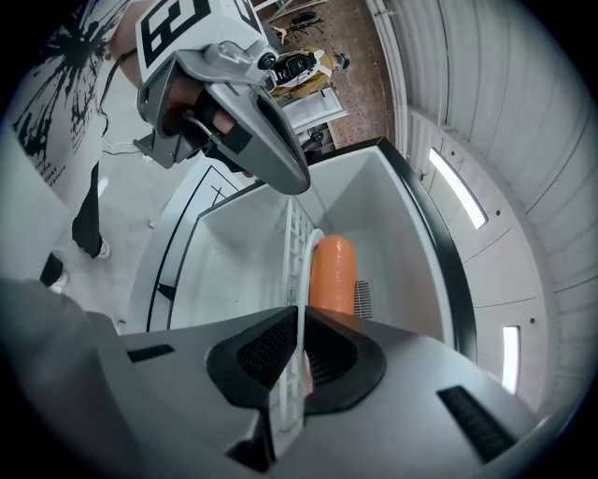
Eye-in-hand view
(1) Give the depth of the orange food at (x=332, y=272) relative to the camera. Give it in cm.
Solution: approx. 12.2 cm
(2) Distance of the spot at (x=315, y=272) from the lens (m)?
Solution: approx. 0.124 m
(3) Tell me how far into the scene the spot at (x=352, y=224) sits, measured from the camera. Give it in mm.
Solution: approx. 310 mm
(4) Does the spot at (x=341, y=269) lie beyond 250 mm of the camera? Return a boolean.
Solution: false
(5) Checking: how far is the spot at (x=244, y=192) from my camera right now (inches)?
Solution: approx. 10.3 in
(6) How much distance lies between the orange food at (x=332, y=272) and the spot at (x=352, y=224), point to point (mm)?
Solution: approx. 217 mm
